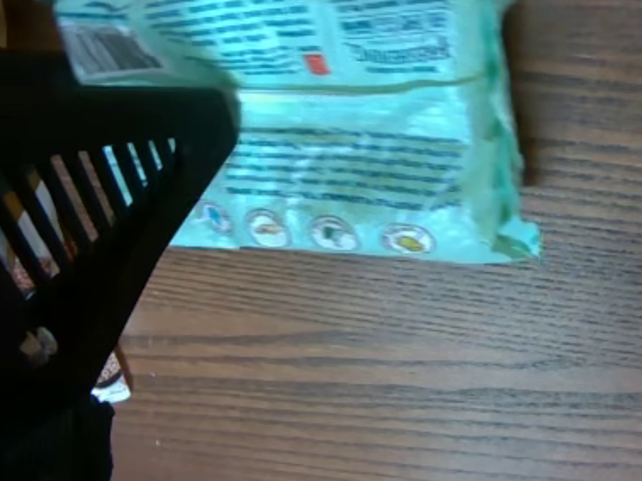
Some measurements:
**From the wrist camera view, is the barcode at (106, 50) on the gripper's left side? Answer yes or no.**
Yes

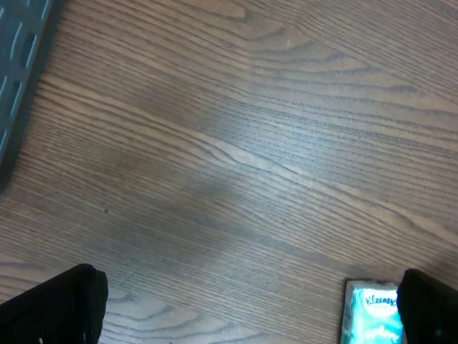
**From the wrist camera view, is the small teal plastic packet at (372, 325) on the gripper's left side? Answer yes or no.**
No

